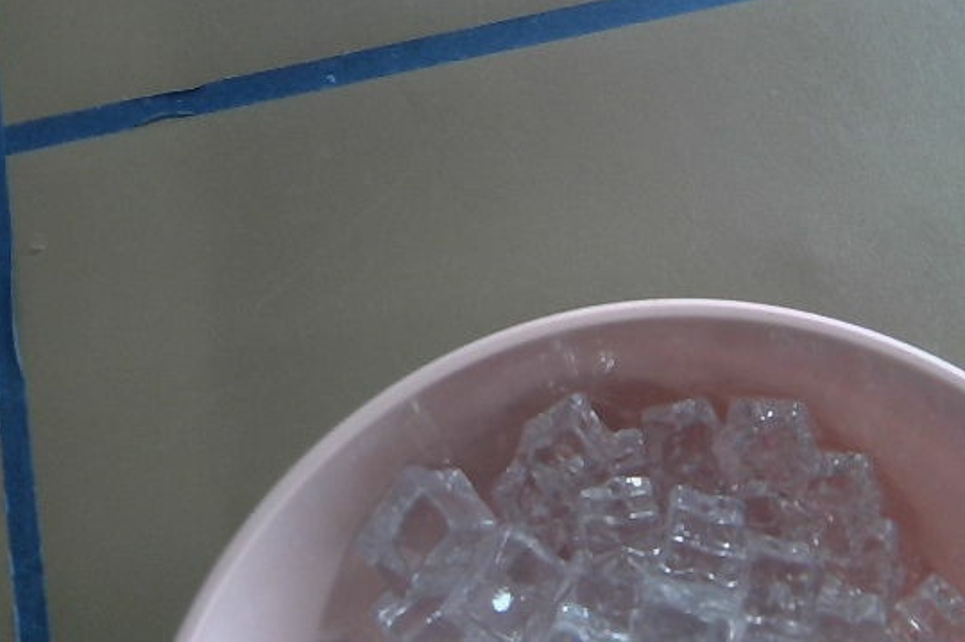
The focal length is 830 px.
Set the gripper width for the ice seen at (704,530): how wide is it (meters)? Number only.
0.019
